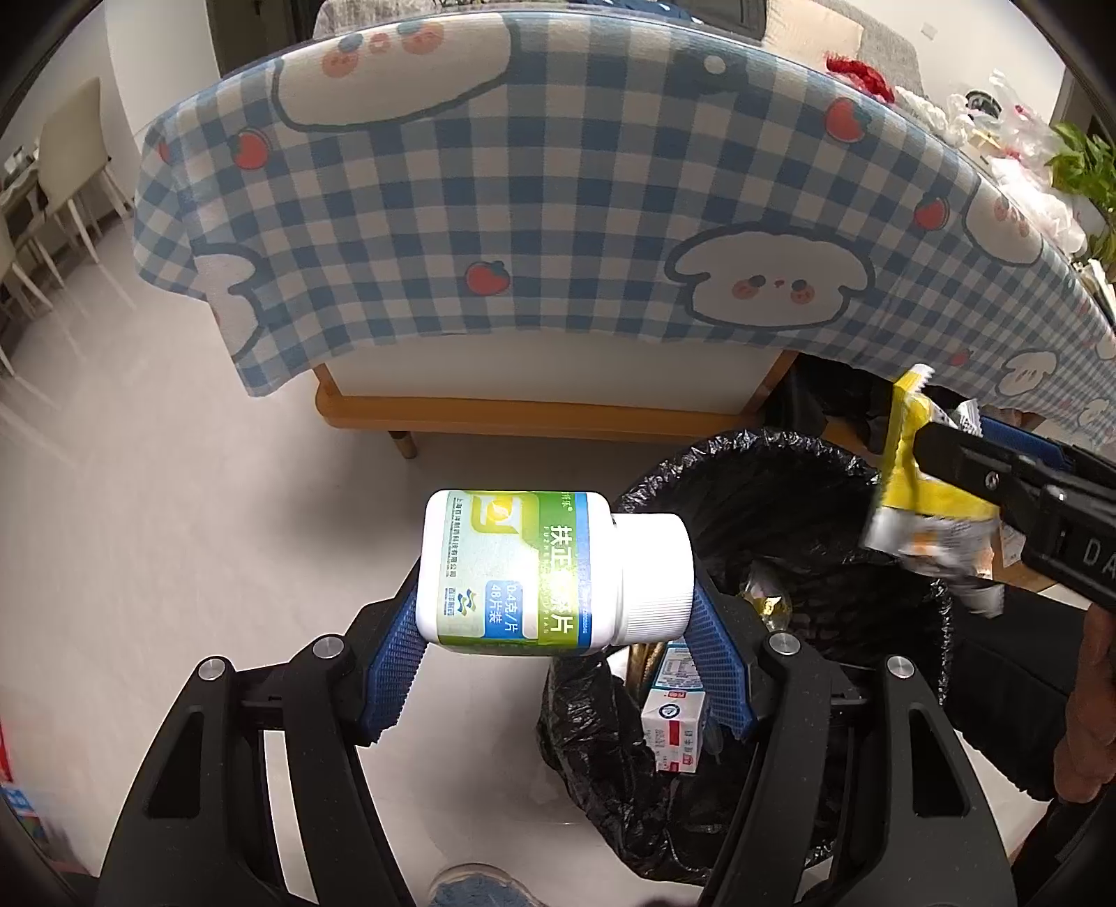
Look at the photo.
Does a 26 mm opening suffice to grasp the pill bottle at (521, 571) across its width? No.
